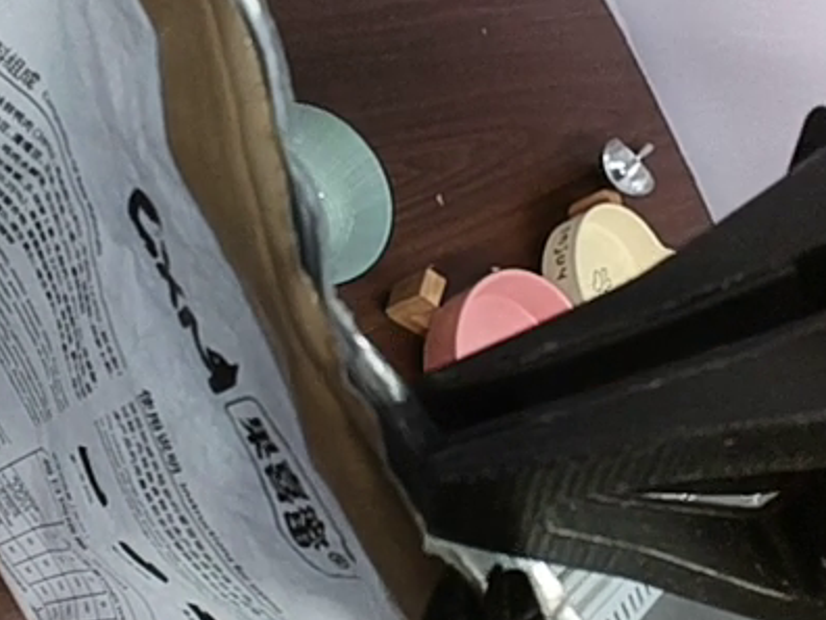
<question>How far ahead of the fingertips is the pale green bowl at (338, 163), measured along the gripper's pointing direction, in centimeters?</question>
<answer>34.0 centimeters</answer>
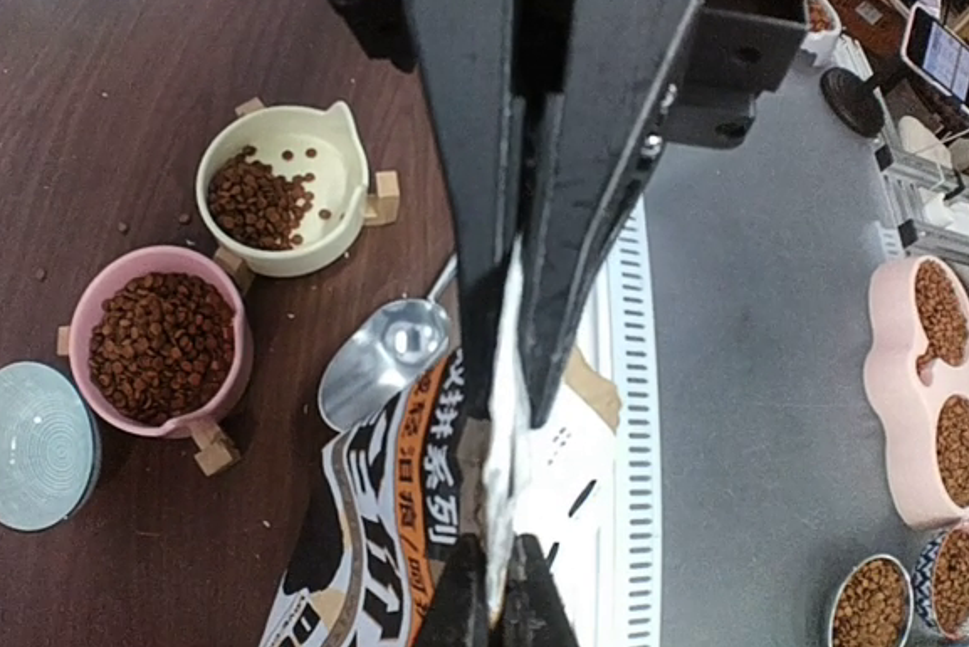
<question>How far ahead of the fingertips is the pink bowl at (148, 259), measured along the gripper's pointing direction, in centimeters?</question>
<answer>24.6 centimeters</answer>
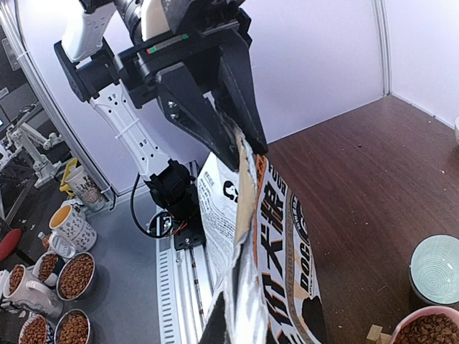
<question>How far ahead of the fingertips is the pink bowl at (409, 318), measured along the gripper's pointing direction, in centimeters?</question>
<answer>5.5 centimeters</answer>
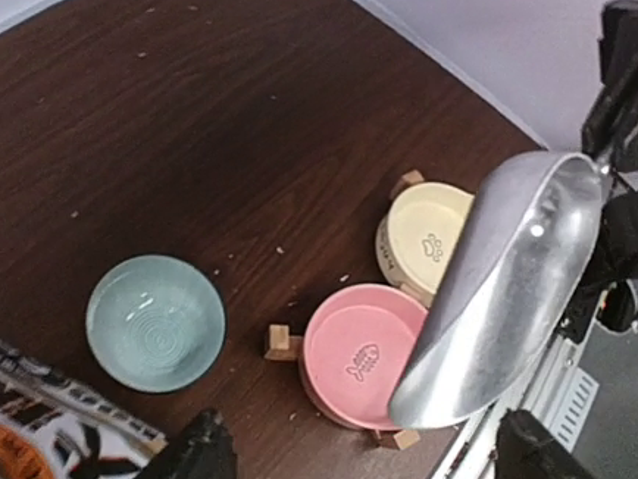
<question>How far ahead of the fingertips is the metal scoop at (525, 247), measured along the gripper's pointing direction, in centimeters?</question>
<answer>6.5 centimeters</answer>
